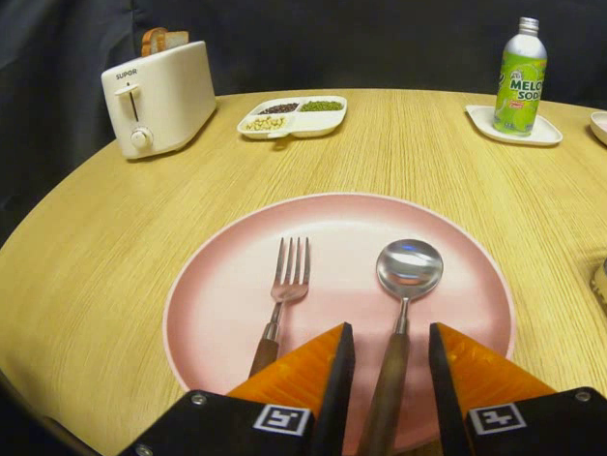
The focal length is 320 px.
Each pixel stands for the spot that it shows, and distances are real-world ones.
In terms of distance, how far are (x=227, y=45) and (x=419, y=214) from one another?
2.395 ft

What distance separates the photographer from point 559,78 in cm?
46.3

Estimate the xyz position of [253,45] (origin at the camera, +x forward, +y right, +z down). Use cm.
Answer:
(63.9, -15.3, -48.6)

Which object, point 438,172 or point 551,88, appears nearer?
point 438,172

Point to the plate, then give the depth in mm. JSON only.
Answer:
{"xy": [219, 304], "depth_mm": 203}

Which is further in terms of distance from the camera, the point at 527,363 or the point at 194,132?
the point at 194,132

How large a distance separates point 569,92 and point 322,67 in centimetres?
60.0

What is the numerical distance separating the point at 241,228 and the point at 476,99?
52.6cm

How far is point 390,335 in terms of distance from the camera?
17.0cm

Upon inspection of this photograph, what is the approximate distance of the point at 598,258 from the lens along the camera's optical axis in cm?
17.2

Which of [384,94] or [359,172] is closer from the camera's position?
[359,172]

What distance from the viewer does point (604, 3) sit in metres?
0.259

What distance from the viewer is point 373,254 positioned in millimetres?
222

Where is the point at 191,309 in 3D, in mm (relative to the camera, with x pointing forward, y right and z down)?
(193, -76, 60)

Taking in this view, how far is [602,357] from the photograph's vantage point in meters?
0.115

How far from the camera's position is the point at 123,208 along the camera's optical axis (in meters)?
0.339

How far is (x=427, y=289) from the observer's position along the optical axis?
0.182 m

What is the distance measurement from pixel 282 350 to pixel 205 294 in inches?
2.67
